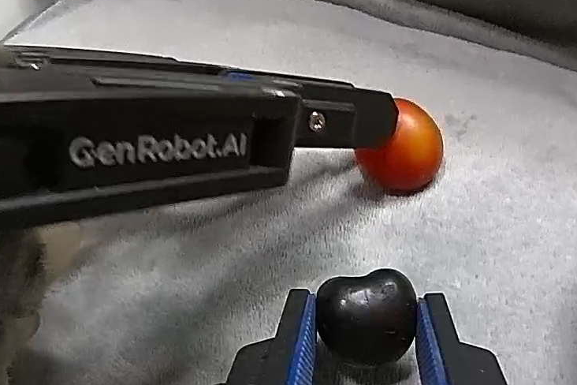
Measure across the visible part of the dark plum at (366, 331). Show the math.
True size: about 2.5 cm
Edge pixels: (366, 274), (366, 366)
Size in pixels = 366 - 274 = 92 px
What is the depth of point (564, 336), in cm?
13.4
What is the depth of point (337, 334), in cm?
12.2
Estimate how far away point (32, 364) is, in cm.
13.9
